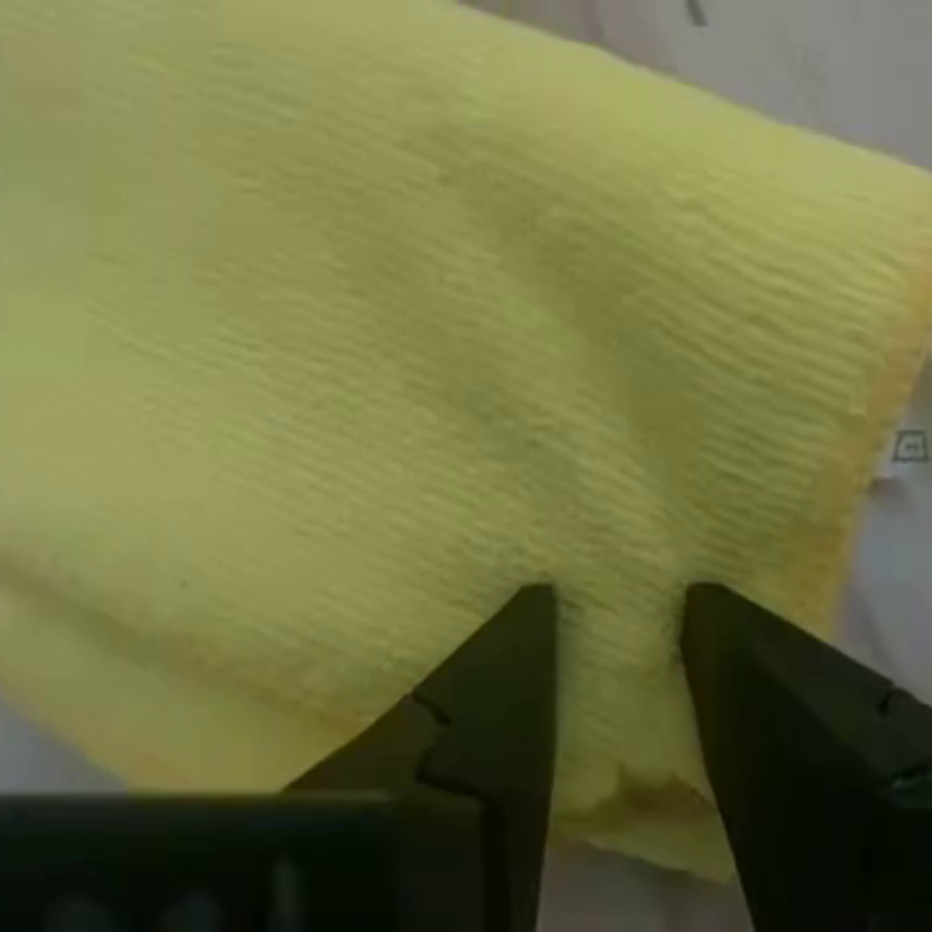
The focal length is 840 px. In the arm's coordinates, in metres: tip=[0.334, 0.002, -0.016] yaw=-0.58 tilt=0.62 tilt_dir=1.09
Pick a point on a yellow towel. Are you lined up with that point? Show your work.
Yellow towel: at (278, 322)
Going straight down, the gripper lands at: (623, 613)
Error right in the image: about -0.045 m
Error up in the image: about 0.038 m
Image right, in the arm's axes = (cos(yaw), sin(yaw)) = (cos(-0.58), sin(-0.58)) = (0.836, -0.548)
Image up, in the arm's axes = (-sin(yaw), cos(yaw)) = (0.548, 0.836)
Move = error right * image right + error up * image up = -0.045 * (0.836, -0.548) + 0.038 * (0.548, 0.836) = (-0.017, 0.056) m
New position = tip + move = (0.334, 0.002) + (-0.017, 0.056) = (0.317, 0.058) m
Distance to move = sqrt((-0.017)^2 + 0.056^2) = 0.059 m
Lined up (within 0.02 m)? 0.059 >= 0.02, so no
